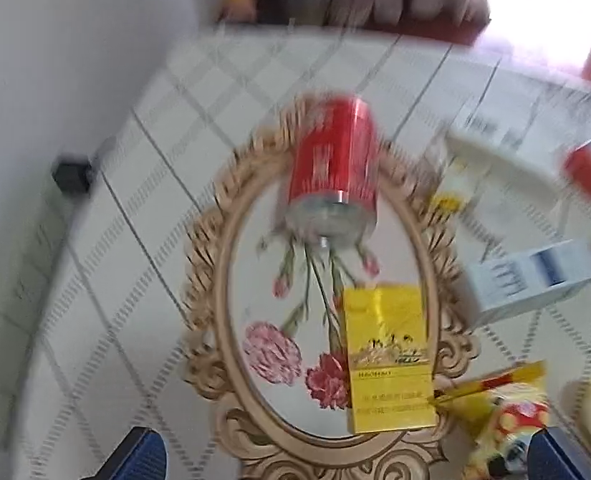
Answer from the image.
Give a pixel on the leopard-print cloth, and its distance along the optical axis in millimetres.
not in view

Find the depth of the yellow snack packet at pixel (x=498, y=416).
about 215 millimeters

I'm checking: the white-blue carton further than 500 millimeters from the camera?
no

